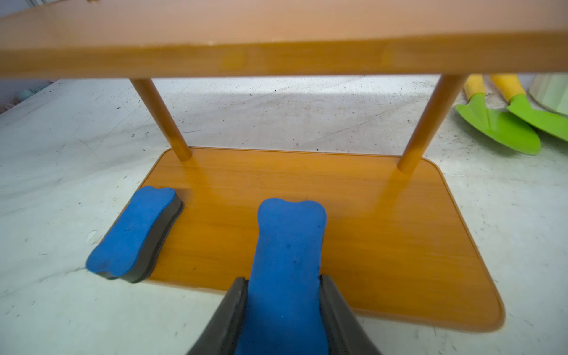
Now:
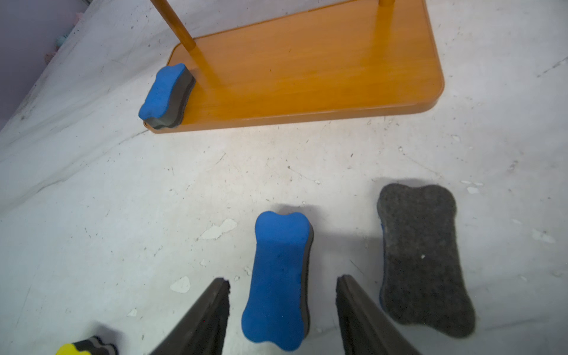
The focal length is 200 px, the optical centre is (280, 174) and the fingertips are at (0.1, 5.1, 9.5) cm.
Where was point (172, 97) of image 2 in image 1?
[147, 241]
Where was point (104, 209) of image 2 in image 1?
out of view
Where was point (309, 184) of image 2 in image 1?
out of view
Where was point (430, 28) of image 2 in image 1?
[461, 216]
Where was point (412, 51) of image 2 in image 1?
[448, 241]
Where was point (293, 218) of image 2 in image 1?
out of view
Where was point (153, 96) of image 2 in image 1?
[118, 234]
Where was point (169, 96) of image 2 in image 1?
[144, 240]
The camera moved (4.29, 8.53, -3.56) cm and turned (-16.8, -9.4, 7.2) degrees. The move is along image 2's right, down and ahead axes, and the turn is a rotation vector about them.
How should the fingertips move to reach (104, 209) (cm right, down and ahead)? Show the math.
Same point in image 1: out of view, so can't triangulate
Depth by eye ~ 21.8 cm
Right of the camera ~ -19.3 cm
Down from the camera ~ 3.6 cm
Offset = (right, down, depth) - fingertips = (-19.3, 3.6, 21.8) - (0.1, 5.1, 9.5) = (-19.4, -1.5, 12.3) cm
Between the fingers? no
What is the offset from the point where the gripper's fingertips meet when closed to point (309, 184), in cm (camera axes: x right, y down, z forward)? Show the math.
Same point in image 1: out of view, so can't triangulate
Depth by eye ~ 16.2 cm
Right of the camera = (x - centre x) * depth / focal length = (309 - 280) * 16.2 / 200 = 2.3 cm
Down from the camera = (y - centre y) * depth / focal length = (184 - 174) * 16.2 / 200 = 0.8 cm
Offset = (right, down, depth) - fingertips = (2.3, 0.8, 16.2) - (0.1, 5.1, 9.5) = (2.2, -4.3, 6.7) cm
Between the fingers? no
